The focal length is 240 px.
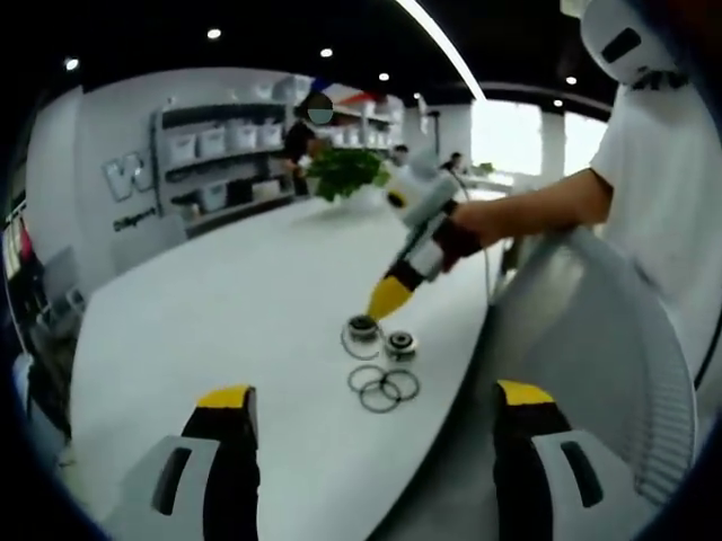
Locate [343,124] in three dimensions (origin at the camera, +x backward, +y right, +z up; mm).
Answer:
(-3119, -390, 2332)

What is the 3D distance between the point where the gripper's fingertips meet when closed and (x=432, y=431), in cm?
13.6

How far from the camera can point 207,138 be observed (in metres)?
1.47

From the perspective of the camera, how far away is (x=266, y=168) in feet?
8.37

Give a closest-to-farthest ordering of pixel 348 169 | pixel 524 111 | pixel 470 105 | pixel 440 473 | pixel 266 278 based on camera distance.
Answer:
pixel 440 473
pixel 266 278
pixel 348 169
pixel 524 111
pixel 470 105

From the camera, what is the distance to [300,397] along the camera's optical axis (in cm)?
23.9

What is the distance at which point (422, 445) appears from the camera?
18.1 cm

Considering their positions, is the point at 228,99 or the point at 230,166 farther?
the point at 230,166

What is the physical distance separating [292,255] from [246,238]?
33.2 centimetres

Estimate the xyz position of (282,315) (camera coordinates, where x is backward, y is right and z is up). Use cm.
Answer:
(-38.2, -14.5, -6.3)

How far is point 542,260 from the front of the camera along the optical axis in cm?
28.8

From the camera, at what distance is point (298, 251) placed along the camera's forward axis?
637mm

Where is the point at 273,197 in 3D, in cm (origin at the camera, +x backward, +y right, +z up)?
(-237.4, -104.2, 86.8)

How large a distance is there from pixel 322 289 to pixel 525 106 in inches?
215.83

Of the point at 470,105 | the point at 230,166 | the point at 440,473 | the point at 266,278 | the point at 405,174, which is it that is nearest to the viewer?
the point at 440,473

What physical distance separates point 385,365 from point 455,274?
10.94 inches

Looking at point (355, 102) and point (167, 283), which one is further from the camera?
point (355, 102)

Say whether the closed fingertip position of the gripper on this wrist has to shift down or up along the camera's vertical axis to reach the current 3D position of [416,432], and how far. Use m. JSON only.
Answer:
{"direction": "down", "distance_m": 0.092}

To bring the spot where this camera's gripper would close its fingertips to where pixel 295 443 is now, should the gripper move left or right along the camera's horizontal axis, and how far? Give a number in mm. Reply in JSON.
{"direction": "left", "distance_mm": 76}

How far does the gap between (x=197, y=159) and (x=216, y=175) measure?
2.007ft

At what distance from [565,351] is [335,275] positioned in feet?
1.41

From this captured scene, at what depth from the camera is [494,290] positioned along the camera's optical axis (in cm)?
42.2

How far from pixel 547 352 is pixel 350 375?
0.23 metres

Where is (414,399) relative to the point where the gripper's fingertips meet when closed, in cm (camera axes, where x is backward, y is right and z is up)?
(-11.7, 4.5, -7.3)

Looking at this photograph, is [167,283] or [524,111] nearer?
[167,283]

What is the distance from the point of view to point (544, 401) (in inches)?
2.78

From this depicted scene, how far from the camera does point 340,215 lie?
3.242 ft
